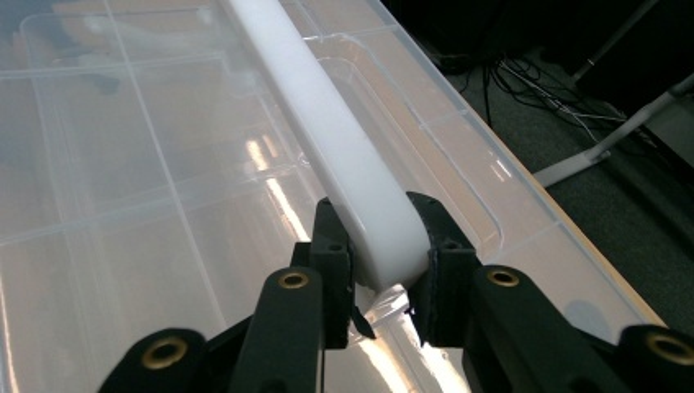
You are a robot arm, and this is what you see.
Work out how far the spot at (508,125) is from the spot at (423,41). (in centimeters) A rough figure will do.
54 cm
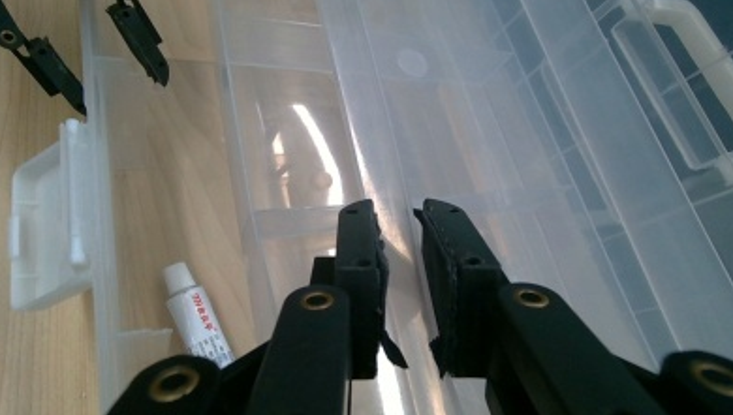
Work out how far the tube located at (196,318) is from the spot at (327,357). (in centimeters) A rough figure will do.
19 cm
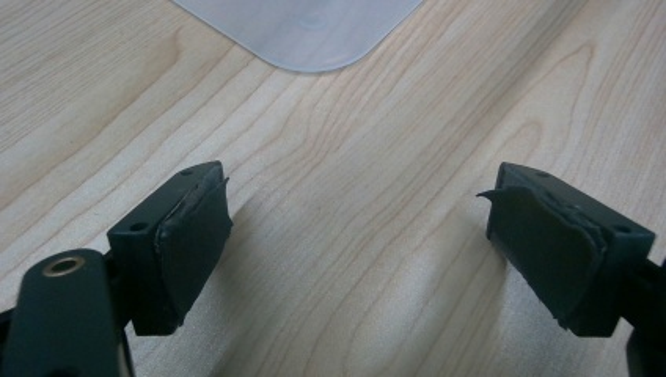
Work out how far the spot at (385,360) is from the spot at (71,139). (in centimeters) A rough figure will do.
12 cm
